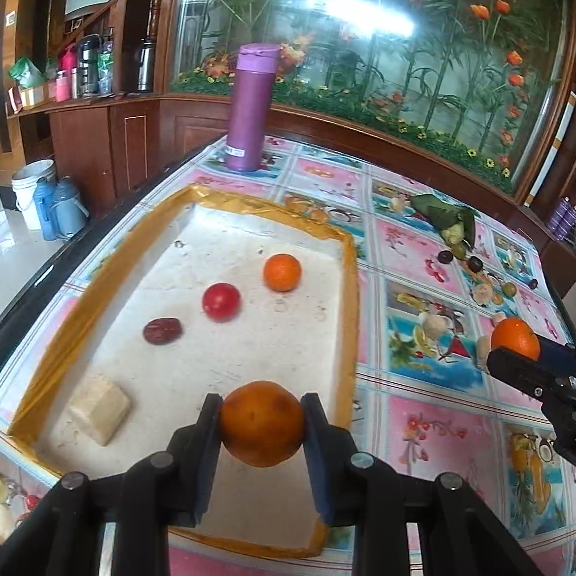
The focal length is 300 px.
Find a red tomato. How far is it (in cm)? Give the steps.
Pixel: (220, 301)
Endpoints: (201, 302), (241, 302)
Size in pixels = 241 - 201 = 40 px
Real size ≈ 3.2 cm
Depth = focal length · real size / size in pixels = 300 · 3.2 / 40 = 24.0 cm
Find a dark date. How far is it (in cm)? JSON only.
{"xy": [162, 330], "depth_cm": 21.8}
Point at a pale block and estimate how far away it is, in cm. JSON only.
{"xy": [99, 413], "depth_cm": 15.6}
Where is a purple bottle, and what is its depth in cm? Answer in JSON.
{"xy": [250, 107], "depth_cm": 37.4}
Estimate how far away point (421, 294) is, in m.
0.320
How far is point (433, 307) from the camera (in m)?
0.307
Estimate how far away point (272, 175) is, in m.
0.458
